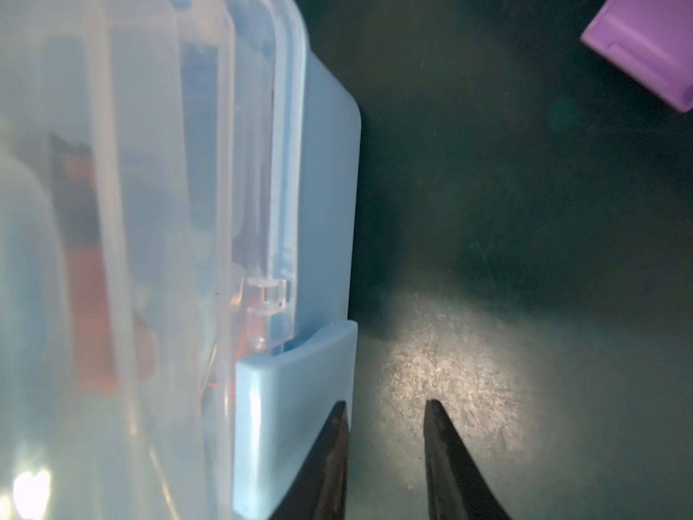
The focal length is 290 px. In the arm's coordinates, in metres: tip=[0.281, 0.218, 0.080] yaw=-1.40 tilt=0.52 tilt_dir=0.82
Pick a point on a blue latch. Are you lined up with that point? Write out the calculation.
Blue latch: at (289, 405)
Spot straight below the gripper: (418, 348)
Gap right in the picture ≈ -0.022 m
Gap up in the picture ≈ 0.009 m (measured parallel to the ground, though from here the point appears below the landing spot)
Picture right, in the arm's axes = (cos(yaw), sin(yaw)) = (cos(-1.40), sin(-1.40)) = (0.170, -0.985)
Picture up, in the arm's axes = (-sin(yaw), cos(yaw)) = (0.985, 0.170)
Move = gap right × picture right + gap up × picture up = -0.022 × (0.170, -0.985) + 0.009 × (0.985, 0.170) = (0.005, 0.023) m
Target = tip + move = (0.281, 0.218) + (0.005, 0.023) = (0.286, 0.241) m
Length of the move = √(0.005² + 0.023²) = 0.024 m
Lined up (within 0.02 m)? 0.024 ≥ 0.02, so no
